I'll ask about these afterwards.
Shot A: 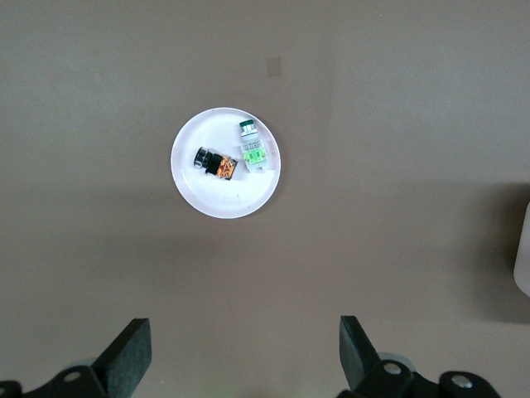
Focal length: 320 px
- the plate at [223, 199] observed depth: 56 centimetres.
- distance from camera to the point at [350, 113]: 53 centimetres.
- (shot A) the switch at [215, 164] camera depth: 53 centimetres.
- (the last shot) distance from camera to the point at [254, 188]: 56 centimetres.
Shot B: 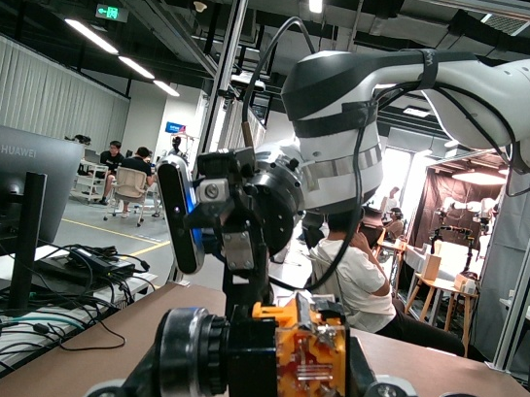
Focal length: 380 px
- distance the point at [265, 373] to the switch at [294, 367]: 1 centimetre.
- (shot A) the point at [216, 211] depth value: 56 centimetres.
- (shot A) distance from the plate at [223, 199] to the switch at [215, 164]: 7 centimetres.
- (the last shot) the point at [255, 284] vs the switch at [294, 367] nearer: The switch at [294, 367].
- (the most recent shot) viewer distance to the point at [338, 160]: 38 centimetres.
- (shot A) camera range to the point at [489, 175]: 53 centimetres.
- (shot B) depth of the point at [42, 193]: 94 centimetres.
